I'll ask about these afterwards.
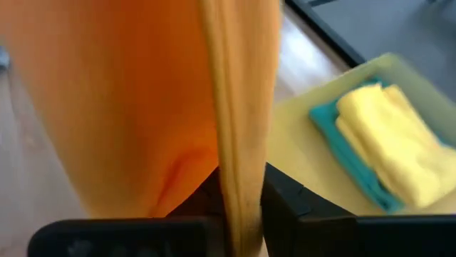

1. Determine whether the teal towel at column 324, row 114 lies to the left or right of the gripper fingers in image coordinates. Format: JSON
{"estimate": "right"}
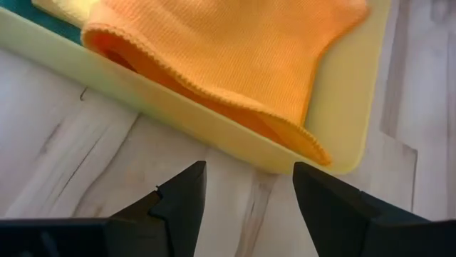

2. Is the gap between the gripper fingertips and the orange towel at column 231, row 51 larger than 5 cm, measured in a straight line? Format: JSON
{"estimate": true}
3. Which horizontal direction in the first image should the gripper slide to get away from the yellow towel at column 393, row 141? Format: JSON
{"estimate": "left"}
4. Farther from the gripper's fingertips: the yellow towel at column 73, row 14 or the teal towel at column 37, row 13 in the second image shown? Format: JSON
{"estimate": "teal towel"}
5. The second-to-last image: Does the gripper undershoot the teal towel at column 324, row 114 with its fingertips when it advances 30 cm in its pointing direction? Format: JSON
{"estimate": false}
